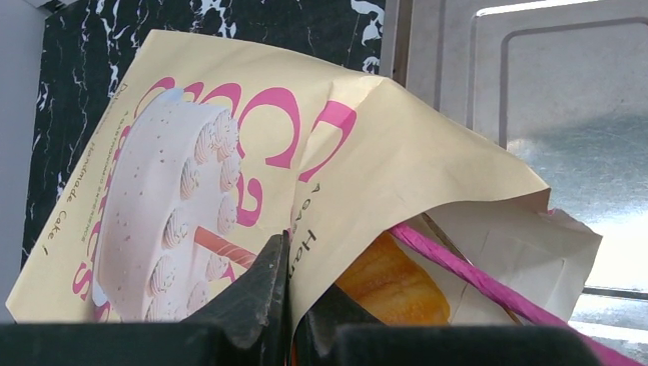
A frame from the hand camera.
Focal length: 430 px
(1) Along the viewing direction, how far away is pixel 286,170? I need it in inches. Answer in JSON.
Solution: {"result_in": 6.0}
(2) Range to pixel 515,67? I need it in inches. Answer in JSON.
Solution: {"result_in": 12.1}
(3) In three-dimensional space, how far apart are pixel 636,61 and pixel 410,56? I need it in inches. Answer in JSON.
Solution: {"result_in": 5.6}
